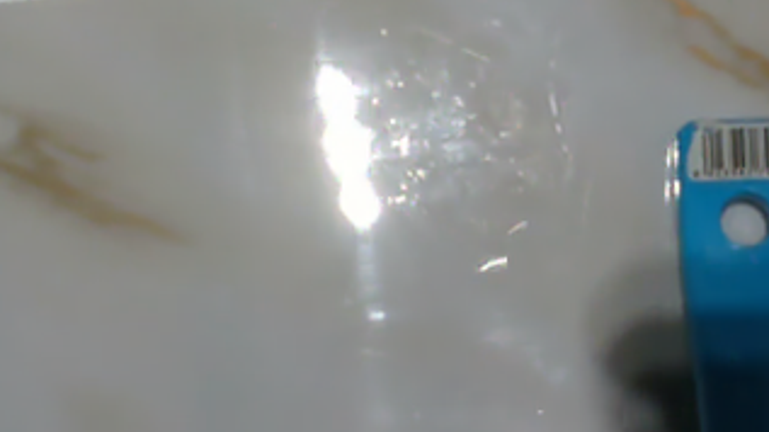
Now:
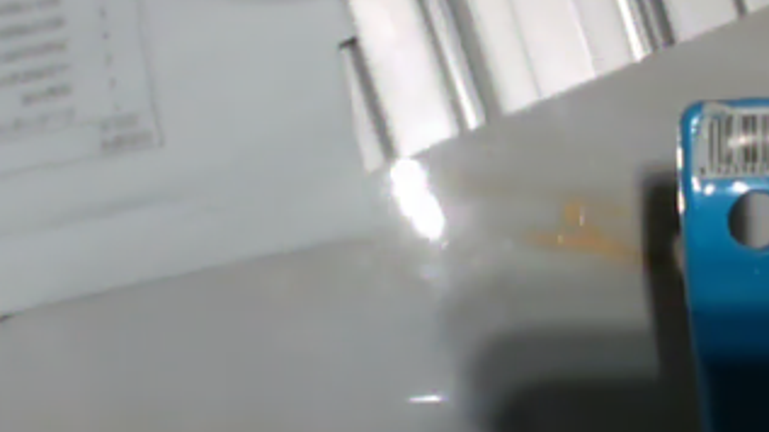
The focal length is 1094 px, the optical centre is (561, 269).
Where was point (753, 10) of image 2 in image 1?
out of view
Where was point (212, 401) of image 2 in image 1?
out of view
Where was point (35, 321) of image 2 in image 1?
out of view
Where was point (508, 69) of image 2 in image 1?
out of view
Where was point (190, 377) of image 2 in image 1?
out of view
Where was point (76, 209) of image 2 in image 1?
out of view
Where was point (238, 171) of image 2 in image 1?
out of view
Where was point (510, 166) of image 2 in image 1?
out of view
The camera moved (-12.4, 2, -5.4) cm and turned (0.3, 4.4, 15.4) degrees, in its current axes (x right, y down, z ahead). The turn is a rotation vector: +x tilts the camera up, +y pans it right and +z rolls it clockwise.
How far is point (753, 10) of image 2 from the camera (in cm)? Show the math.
Same point in image 1: out of view, so can't triangulate
Depth by eye ≈ 26.3 cm
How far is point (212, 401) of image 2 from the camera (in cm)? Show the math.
Same point in image 1: out of view, so can't triangulate
Depth by eye ≈ 24.8 cm
